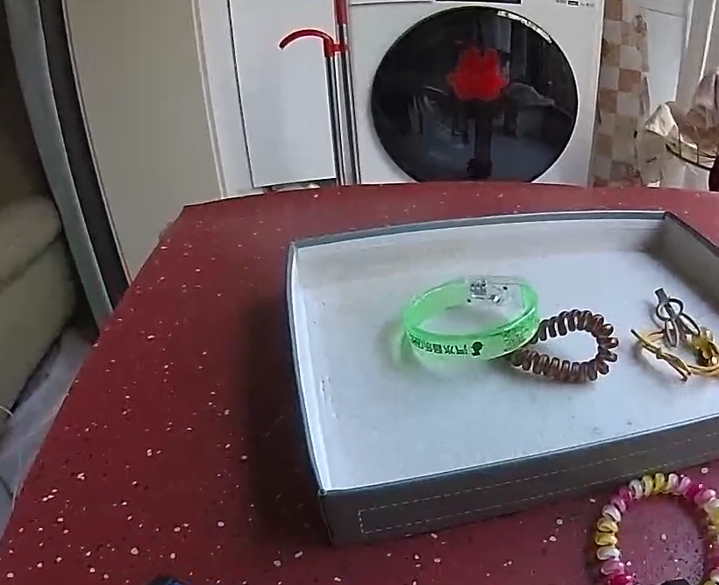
Q1. quick check: the white washing machine near (473, 80) or point (179, 183) closer to cam?
A1. Point (179, 183).

Q2. Where along the depth axis is the silver clip near (670, 313), counting from the camera?
A2. 11.7 inches.

Q3. How far is point (229, 91) from where the picture was taken?
A3. 47.3 inches.

Q4. Find the distance between point (394, 328) and the camera.
A4. 12.5 inches.

Q5. Camera-to-point (382, 316) range?
A5. 13.0 inches.

Q6. How much larger is the depth of point (65, 289) than that of point (613, 531)?
A6. 37.8 inches.

